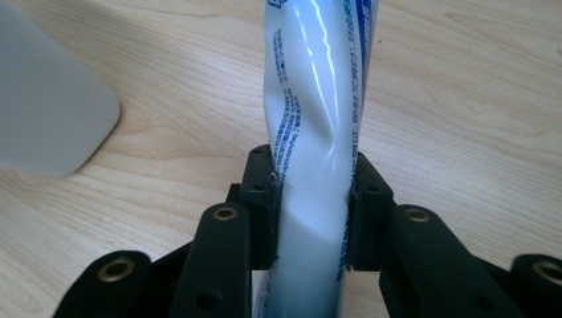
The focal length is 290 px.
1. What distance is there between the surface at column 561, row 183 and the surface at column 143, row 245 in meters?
The actual distance between the surface at column 561, row 183 and the surface at column 143, row 245 is close to 0.254 meters.
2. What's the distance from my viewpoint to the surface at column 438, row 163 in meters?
Measured from the camera, the surface at column 438, row 163 is 0.178 meters away.
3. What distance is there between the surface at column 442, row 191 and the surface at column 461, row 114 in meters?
The distance of the surface at column 442, row 191 from the surface at column 461, row 114 is about 0.053 meters.
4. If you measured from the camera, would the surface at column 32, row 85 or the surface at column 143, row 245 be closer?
Checking the surface at column 32, row 85 against the surface at column 143, row 245, the one with less depth is the surface at column 32, row 85.
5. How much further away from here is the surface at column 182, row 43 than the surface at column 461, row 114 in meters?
In this image, the surface at column 182, row 43 is behind the surface at column 461, row 114 by roughly 0.029 meters.
